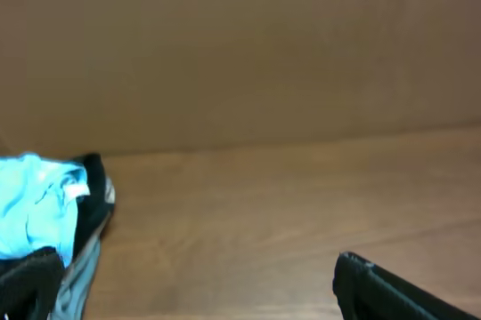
- Project the fingertip-to-sky-blue T-shirt at x=2, y=209 vector onto the approach axis: how long is it?
[A] 0.448 m [B] 0.223 m [C] 0.111 m [D] 0.055 m
- B
- is the sky-blue T-shirt at x=2, y=209 left of the jaws
[A] No [B] Yes
- B
